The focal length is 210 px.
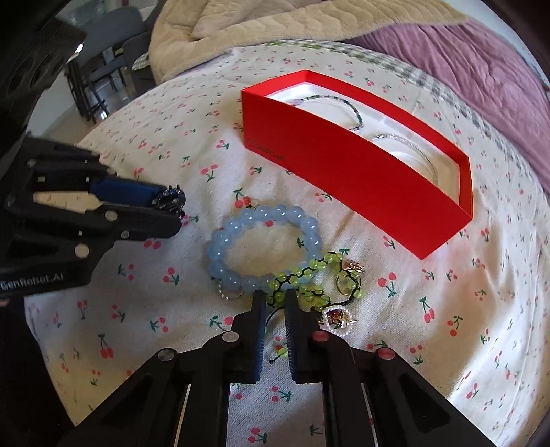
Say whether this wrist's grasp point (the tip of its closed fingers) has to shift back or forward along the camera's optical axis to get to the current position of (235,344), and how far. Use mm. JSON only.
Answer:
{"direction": "back", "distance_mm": 58}

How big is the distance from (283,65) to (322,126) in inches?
11.88

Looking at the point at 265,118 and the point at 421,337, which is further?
the point at 265,118

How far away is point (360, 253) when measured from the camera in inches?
5.13

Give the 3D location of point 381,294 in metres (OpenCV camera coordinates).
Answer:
(0.066, 0.033, 0.117)

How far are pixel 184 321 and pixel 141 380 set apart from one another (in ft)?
0.208

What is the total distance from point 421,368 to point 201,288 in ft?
0.477

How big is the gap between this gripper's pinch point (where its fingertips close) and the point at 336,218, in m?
0.067

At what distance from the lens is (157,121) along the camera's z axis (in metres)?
0.213

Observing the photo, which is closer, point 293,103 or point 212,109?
point 293,103

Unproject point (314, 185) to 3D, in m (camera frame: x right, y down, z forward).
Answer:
(0.029, -0.043, 0.154)

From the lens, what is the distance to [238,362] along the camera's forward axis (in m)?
0.066

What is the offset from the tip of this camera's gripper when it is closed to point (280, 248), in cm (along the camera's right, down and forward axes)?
(0.2, -3.3, 0.4)

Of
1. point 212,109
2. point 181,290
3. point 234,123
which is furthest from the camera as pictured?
point 212,109

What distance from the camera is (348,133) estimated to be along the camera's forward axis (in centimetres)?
10.5

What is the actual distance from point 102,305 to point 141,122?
25.8 centimetres

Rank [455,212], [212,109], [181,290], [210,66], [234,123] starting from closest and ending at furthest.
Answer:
1. [455,212]
2. [181,290]
3. [234,123]
4. [212,109]
5. [210,66]

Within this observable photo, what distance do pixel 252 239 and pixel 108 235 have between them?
8.7 cm

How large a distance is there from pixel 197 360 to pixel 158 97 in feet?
1.340

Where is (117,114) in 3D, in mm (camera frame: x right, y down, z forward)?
(-305, -246, 267)

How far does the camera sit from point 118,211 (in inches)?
3.35

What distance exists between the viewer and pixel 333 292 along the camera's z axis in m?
0.121

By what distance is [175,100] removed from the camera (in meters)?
0.247

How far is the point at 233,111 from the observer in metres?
0.194

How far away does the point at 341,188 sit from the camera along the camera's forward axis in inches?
5.49

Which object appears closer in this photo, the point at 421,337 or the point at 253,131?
the point at 421,337

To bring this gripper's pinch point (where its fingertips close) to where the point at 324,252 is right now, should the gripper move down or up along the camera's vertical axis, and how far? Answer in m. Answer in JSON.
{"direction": "up", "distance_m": 0.030}
